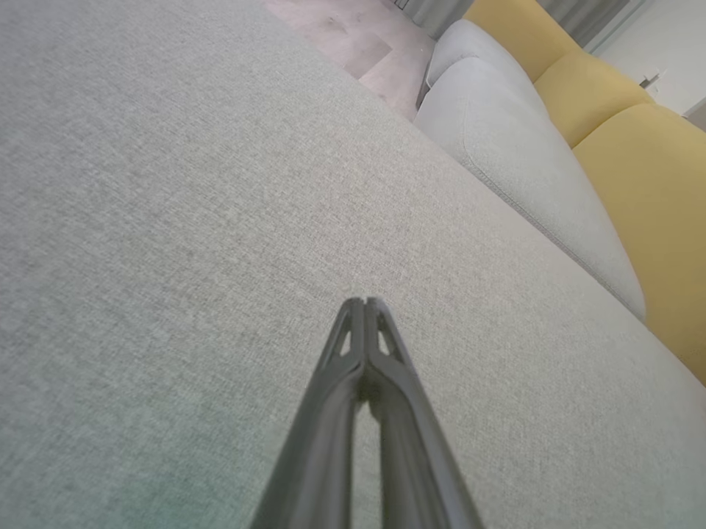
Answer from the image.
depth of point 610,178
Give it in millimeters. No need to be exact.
1161 mm
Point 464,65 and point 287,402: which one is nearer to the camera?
Point 287,402
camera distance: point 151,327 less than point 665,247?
Yes
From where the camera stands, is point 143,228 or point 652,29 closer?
Point 143,228
